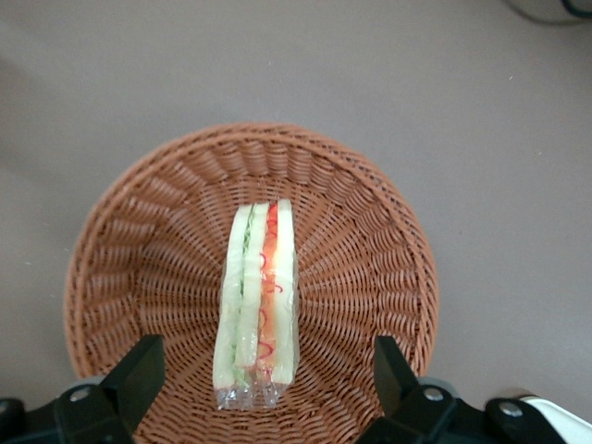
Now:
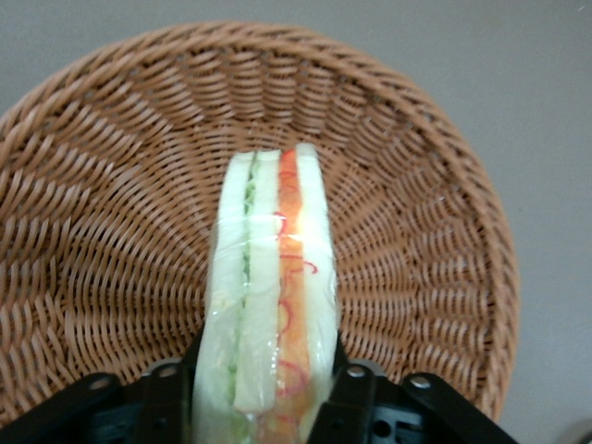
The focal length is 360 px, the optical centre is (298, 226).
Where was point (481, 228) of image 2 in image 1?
[412, 253]
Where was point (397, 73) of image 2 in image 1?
[354, 151]
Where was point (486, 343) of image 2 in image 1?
[416, 330]
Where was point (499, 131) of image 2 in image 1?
[444, 174]
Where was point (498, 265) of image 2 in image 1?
[422, 279]
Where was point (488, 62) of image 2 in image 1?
[436, 123]
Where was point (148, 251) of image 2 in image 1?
[192, 266]
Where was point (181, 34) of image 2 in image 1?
[213, 133]
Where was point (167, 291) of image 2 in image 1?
[205, 292]
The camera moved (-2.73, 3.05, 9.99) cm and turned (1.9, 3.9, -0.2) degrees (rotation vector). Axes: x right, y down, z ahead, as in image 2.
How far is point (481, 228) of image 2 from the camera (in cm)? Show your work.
Match in image 1: (412, 253)
Lens distortion: small
Without the rotation = (412, 253) rotated by (-1.9, -3.9, 0.2) degrees = (386, 265)
Disparity in x = 386 - 481 = -95 px
Pixels from centre = 386 - 298 = 88 px
Depth = (focal length · move right - pixels from centre · move ahead) / disparity = (360 · (-2.73) - 88 · 9.99) / (-95) = (-982.8 - 879.12) / (-95) = -1861.92 / (-95) = 19.6 cm
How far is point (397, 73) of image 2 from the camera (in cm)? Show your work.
Match in image 1: (354, 151)
Lens distortion: small
Without the rotation = (354, 151) rotated by (-1.9, -3.9, 0.2) degrees = (329, 164)
Disparity in y = 164 - 73 = 91 px
Pixels from centre = 164 - 226 = -62 px
Depth = (focal length · move down - pixels from centre · move ahead) / disparity = (360 · 3.05 - (-62) · 9.99) / 91 = (1098 - (-619.38)) / 91 = 1717.38 / 91 = 18.9 cm
